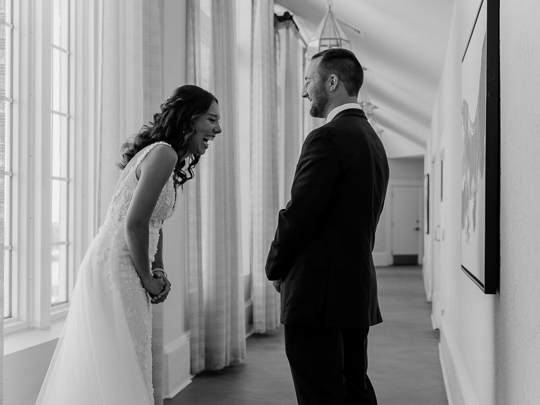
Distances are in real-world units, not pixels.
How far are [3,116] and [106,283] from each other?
2.48 ft

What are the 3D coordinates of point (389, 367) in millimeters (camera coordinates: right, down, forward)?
(990, 1372, 5161)

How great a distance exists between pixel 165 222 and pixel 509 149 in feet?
8.86

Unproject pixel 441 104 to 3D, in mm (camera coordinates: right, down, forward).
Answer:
(1754, -1004, 6343)

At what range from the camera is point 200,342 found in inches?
181

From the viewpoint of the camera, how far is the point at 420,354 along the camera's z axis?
224 inches

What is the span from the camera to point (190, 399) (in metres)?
3.95

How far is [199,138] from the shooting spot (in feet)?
8.69

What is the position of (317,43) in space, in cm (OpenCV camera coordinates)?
(42, -143, 556)

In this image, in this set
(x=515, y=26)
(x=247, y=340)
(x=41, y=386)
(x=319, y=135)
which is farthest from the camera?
(x=247, y=340)

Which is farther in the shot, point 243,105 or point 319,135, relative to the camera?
point 243,105

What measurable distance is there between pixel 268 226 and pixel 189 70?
9.10 ft

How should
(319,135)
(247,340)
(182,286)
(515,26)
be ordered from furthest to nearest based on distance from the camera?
1. (247,340)
2. (182,286)
3. (319,135)
4. (515,26)

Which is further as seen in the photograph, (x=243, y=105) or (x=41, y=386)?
(x=243, y=105)

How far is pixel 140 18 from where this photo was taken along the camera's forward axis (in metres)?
3.38

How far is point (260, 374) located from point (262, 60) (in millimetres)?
3517

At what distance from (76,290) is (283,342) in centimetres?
382

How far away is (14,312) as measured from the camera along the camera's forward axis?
10.1ft

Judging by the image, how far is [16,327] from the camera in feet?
9.95

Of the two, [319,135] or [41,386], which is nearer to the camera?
[319,135]

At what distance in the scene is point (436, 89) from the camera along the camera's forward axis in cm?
747

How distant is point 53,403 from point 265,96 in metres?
4.94

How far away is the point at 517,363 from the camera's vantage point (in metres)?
1.69
